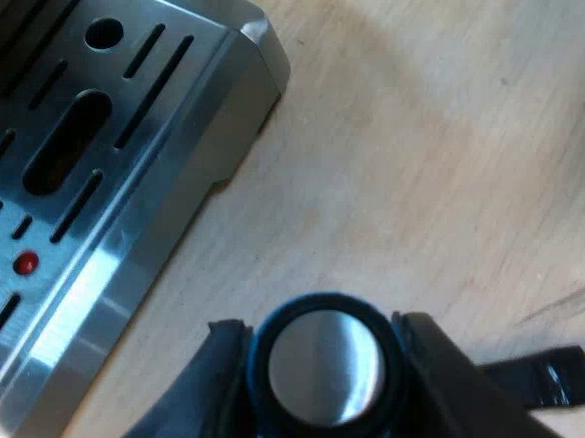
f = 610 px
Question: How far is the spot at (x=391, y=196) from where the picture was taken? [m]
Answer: 0.319

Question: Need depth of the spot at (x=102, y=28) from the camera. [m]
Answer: 0.301

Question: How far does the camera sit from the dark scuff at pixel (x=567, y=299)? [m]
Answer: 0.293

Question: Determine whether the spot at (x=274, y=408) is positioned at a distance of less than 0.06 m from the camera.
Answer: No

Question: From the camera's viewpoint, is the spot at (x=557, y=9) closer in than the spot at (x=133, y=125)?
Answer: No

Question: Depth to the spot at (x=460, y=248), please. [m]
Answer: 0.306

